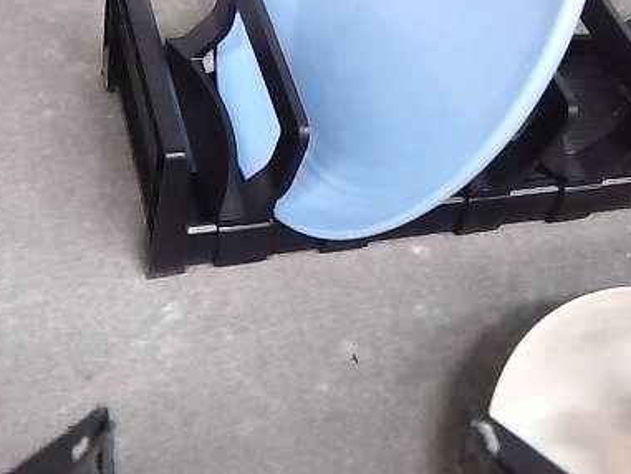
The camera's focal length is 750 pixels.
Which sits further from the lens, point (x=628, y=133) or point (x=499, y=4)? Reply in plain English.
Between point (x=499, y=4) and point (x=628, y=133), the one lying at greater depth is point (x=628, y=133).
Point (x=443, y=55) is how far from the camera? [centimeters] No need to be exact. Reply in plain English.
The z-distance from the camera to point (x=443, y=55) is 28 cm.
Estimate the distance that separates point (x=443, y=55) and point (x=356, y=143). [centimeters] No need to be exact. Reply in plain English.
Taking depth into account, point (x=443, y=55) and point (x=356, y=143) are 6 cm apart.
